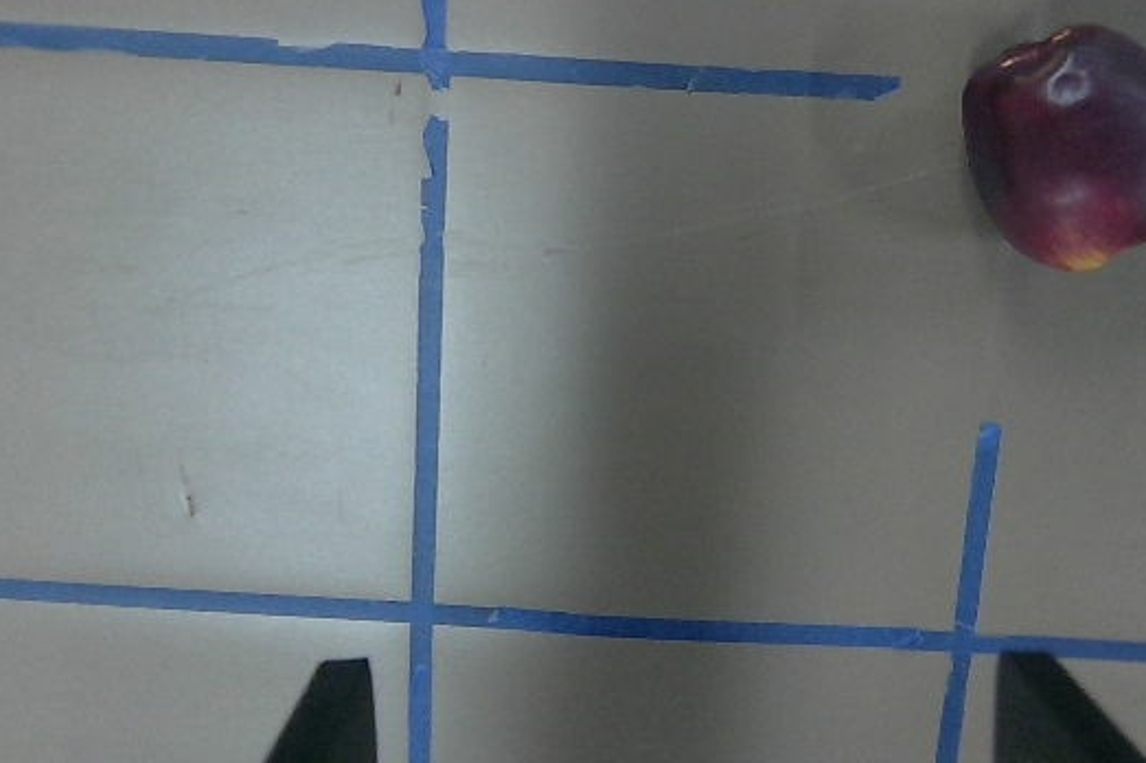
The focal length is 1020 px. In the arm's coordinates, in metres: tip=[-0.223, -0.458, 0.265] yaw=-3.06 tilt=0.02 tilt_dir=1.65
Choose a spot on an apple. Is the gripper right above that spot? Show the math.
Apple: pixel (1083, 137)
Going straight down, the gripper lands at: (633, 359)
Gap right in the picture: about 0.155 m
Gap up in the picture: about 0.088 m
Picture right, in the arm's axes = (cos(yaw), sin(yaw)) = (cos(-3.06), sin(-3.06)) = (-0.997, -0.082)
Picture up, in the arm's axes = (-sin(yaw), cos(yaw)) = (0.082, -0.997)
Move = gap right * picture right + gap up * picture up = 0.155 * (-0.997, -0.082) + 0.088 * (0.082, -0.997) = (-0.147, -0.100) m
New position = tip + move = (-0.223, -0.458) + (-0.147, -0.100) = (-0.370, -0.558) m
Distance to move = sqrt((-0.147)^2 + (-0.100)^2) = 0.178 m
Lined up (within 0.02 m)? 0.178 >= 0.02, so no
